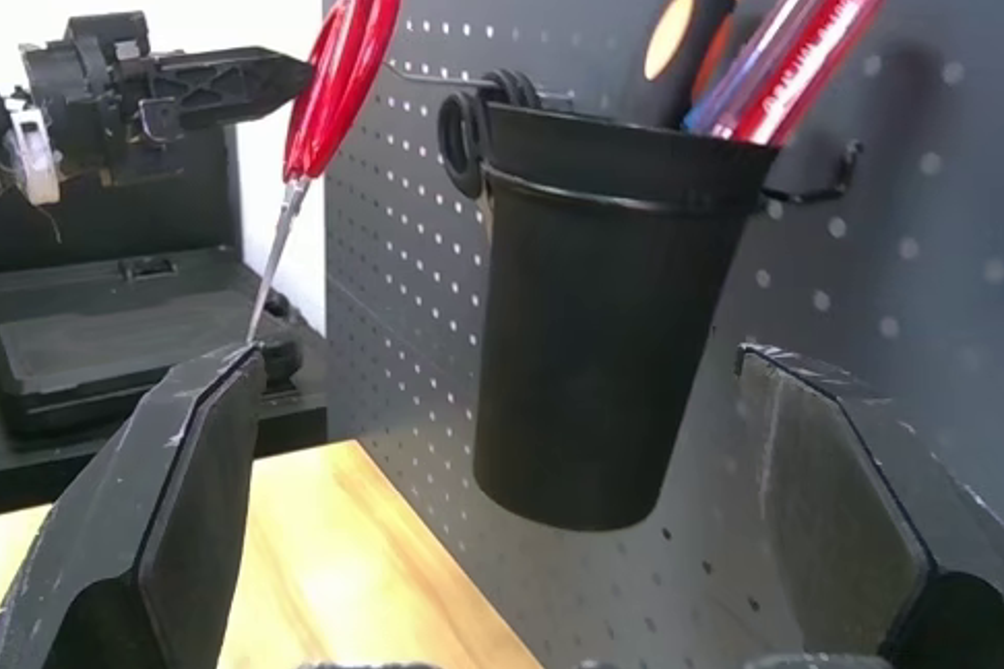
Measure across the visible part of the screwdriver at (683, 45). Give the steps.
Actual size ≈ 2.4 cm
Edge pixels: (649, 31), (717, 60)
Size in the image = sqrt((717 - 649)^2 + (60 - 31)^2) = 74 px
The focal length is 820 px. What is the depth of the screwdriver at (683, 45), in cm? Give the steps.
Distance from the camera = focal length * actual size / size in the image = 820 * 2.4 / 74 = 26.6 cm
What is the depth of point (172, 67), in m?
0.322
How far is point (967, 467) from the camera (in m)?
0.227
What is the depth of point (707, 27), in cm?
25.3
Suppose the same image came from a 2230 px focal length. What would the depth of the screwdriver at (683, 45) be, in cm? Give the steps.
Distance from the camera = focal length * actual size / size in the image = 2230 * 2.4 / 74 = 72.3 cm
